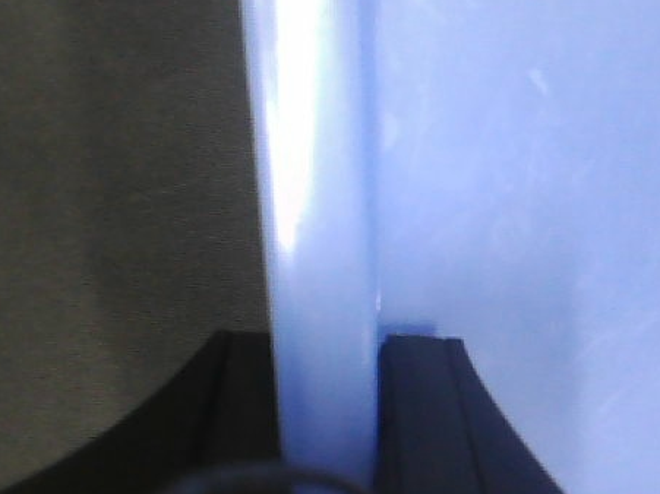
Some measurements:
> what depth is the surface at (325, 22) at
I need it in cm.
9.1
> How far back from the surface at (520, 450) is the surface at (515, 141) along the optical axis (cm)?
5.0
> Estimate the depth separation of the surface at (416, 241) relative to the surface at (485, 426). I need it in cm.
5.2
